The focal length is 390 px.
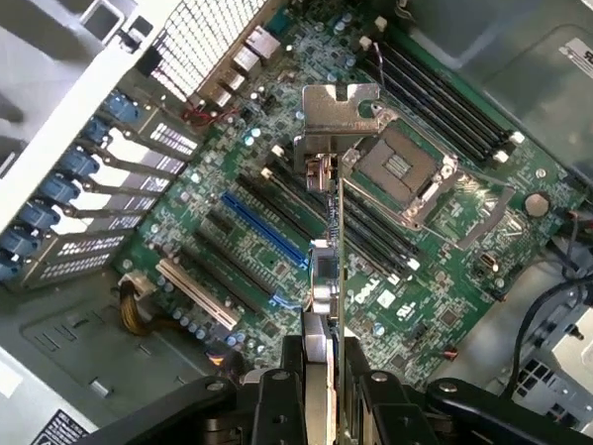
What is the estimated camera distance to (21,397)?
0.667ft

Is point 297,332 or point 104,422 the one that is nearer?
point 104,422

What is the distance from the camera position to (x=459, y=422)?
3.69 inches

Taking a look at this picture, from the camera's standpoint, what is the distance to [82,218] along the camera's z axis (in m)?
0.253

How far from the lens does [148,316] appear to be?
326 millimetres

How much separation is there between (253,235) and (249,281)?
0.134 feet

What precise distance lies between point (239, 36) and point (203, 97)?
55 millimetres

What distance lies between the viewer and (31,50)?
359 millimetres

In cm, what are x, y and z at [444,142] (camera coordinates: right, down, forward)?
(12.7, -6.9, 33.6)

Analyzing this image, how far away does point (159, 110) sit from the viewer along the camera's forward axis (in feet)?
0.779

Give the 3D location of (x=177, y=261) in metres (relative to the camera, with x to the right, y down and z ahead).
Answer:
(-0.103, 0.034, 0.336)

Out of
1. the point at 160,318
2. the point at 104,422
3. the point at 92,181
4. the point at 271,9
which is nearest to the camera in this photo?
the point at 104,422

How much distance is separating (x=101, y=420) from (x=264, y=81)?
0.911ft

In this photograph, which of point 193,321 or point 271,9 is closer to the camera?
point 271,9

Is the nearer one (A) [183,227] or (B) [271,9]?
(B) [271,9]

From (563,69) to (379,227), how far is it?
0.167 m

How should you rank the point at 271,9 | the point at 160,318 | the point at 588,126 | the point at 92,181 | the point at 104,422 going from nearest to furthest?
the point at 104,422
the point at 92,181
the point at 588,126
the point at 271,9
the point at 160,318

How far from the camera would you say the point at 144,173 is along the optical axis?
0.286 m

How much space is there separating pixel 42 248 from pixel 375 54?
292 millimetres

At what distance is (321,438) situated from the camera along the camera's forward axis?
124mm

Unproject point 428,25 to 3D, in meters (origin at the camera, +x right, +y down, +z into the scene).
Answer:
(0.105, -0.158, 0.313)

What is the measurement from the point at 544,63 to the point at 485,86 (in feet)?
0.223

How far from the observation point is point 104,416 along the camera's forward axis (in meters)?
0.213
